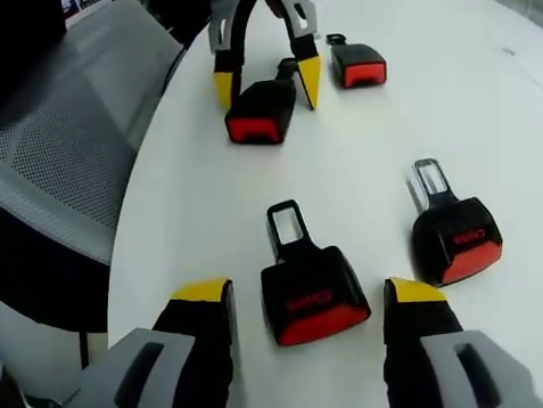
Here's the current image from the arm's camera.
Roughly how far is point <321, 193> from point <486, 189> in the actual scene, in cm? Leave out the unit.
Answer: 13.7
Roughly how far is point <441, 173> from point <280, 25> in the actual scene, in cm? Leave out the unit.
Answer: 42.5
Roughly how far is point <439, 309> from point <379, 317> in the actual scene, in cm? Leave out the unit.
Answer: 5.4
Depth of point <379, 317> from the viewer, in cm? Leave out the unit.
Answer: 11.9
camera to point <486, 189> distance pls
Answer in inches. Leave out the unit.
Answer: 5.2
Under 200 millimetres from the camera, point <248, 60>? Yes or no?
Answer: No
